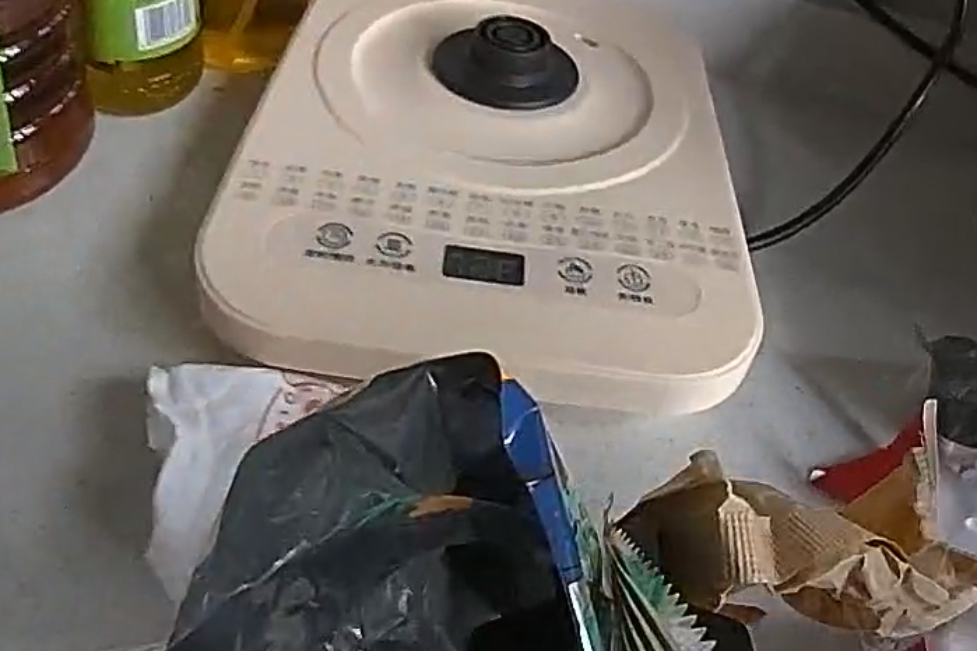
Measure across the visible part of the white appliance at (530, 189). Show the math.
Real size ≈ 16.7 cm
Endpoints: (237, 154), (736, 214)
Size in the image = √((736 - 237)² + (214 - 154)²) = 503 px
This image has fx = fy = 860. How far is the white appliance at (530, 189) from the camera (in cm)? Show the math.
Distance = focal length × real size / size in the image = 860 × 16.7 / 503 = 28.6 cm
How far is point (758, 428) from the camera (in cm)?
26.6
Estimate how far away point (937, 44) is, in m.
0.406
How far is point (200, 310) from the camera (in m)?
0.245
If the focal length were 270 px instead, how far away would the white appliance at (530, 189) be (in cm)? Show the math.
Distance = focal length × real size / size in the image = 270 × 16.7 / 503 = 9.0 cm
